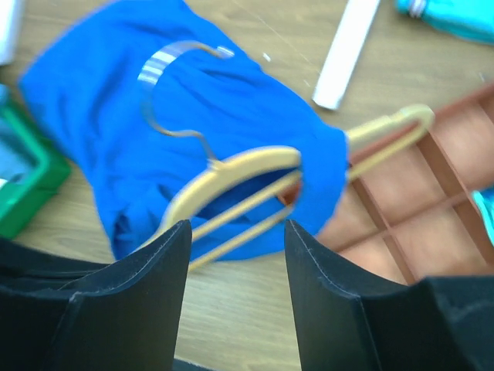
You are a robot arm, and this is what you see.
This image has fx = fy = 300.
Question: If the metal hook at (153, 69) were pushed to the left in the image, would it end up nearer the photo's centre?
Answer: no

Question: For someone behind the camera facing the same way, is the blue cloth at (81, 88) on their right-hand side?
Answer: no

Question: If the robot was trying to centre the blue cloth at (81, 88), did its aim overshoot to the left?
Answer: no

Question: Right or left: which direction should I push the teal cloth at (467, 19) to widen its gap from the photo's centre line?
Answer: right

